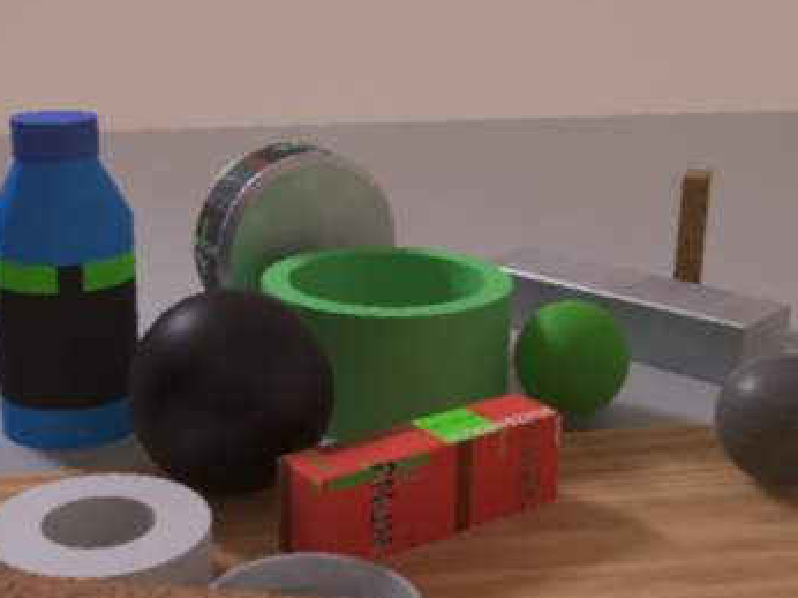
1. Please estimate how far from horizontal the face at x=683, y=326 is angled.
approx. 89°
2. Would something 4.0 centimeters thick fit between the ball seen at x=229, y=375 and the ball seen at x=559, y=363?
yep
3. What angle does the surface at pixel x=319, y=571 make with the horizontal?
approx. 83°
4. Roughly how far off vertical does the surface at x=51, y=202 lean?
approx. 29°
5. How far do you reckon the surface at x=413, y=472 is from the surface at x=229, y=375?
approx. 6.1 centimeters
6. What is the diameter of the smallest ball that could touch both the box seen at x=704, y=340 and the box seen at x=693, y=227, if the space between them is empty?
approx. 0.9 centimeters
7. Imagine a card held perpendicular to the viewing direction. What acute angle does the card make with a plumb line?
approx. 17°
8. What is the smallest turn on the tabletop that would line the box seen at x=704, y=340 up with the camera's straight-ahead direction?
approx. 49°
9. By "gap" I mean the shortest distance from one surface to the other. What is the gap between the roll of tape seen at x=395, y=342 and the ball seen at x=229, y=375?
approx. 1.8 centimeters
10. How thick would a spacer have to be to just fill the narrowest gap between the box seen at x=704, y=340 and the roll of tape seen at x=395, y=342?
approx. 5.6 centimeters
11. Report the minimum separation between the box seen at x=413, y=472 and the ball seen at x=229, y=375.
approx. 1.3 centimeters
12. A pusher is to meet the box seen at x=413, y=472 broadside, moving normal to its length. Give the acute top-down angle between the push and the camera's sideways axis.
approx. 52°
